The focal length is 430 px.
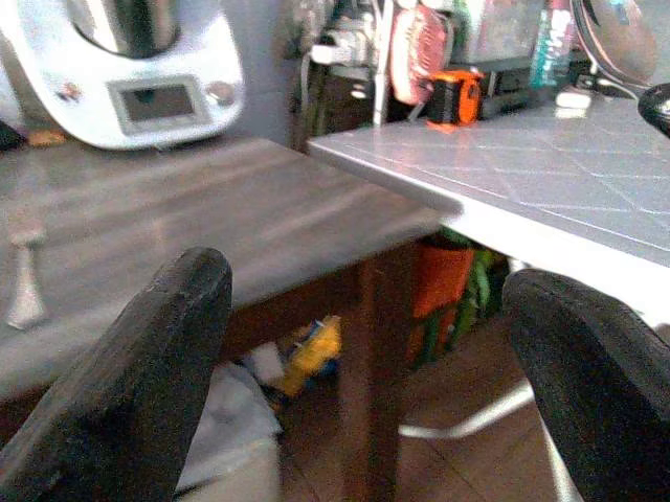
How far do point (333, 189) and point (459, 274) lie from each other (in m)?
0.631

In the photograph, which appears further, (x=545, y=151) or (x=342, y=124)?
(x=342, y=124)

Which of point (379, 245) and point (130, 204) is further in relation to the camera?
point (130, 204)

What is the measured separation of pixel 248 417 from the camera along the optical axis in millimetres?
749

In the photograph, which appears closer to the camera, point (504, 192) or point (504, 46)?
point (504, 192)

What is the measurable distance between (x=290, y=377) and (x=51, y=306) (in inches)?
25.73

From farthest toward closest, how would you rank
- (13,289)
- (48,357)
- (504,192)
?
1. (504,192)
2. (13,289)
3. (48,357)

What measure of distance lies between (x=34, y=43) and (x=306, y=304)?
1.712ft

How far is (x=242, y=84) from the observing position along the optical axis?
651 mm

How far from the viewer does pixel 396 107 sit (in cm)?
73.7

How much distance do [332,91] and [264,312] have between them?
0.599m

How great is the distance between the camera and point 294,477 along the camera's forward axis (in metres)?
0.906

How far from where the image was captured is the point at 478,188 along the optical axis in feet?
1.469

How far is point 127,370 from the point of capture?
0.200 feet

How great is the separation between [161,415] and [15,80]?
2.735 ft

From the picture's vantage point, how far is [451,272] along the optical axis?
3.215ft

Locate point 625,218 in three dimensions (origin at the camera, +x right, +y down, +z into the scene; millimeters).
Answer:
(255, -28, 373)

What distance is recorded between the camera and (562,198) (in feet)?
1.368

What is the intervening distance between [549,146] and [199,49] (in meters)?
0.529

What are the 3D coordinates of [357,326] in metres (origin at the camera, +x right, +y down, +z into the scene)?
(0.021, 0.082, 0.452)

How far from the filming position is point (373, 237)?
1.185ft

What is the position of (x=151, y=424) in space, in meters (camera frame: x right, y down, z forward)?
(-0.028, 0.026, 0.064)

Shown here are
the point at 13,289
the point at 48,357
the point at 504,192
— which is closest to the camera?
the point at 48,357
